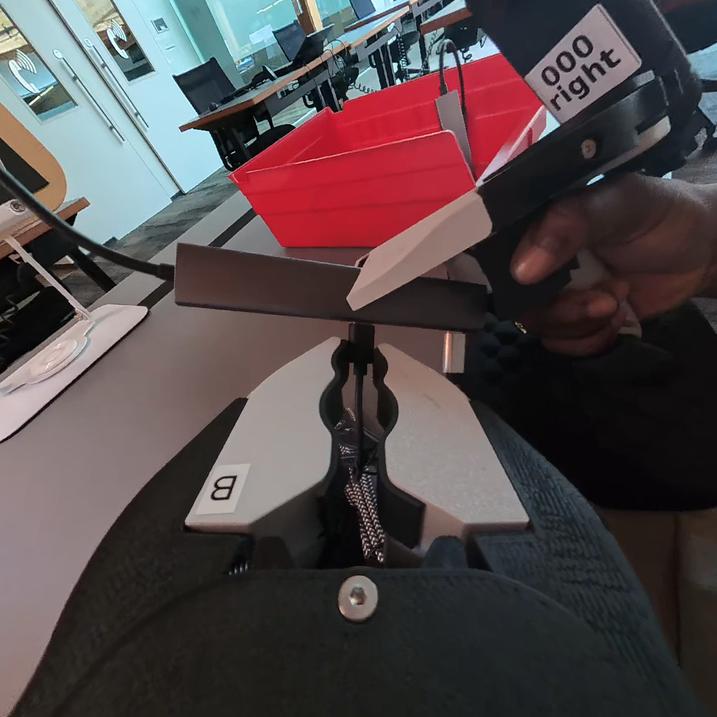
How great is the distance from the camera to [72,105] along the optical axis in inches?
144.03

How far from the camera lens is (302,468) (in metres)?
0.08

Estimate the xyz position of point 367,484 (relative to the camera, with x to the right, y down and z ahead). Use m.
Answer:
(0.005, 0.070, 0.187)

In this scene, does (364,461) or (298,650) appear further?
(364,461)

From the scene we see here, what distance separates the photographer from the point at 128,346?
0.42 m

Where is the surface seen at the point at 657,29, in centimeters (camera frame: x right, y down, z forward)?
(11.7, -12.9, 13.5)

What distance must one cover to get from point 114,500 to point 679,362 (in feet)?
1.20

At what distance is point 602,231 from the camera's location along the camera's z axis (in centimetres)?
12.9

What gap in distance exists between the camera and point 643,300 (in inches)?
6.47

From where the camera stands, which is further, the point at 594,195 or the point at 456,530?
the point at 594,195

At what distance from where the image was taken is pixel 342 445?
0.699 ft

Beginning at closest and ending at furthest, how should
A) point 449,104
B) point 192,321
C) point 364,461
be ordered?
1. point 364,461
2. point 449,104
3. point 192,321

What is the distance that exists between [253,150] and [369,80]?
2235 mm

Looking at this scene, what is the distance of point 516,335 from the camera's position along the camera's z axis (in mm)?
207

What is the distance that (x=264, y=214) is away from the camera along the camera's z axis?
1.407ft

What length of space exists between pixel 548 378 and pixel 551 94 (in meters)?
0.14

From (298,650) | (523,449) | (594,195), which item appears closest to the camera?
(298,650)

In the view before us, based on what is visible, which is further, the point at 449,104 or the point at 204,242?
the point at 204,242

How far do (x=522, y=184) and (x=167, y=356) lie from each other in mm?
377

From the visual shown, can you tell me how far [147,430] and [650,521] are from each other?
34.4cm

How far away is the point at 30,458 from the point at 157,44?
19.458ft

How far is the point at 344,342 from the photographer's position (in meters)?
0.13

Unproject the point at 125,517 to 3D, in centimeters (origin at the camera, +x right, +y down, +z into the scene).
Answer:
(-4.7, 3.2, 6.8)
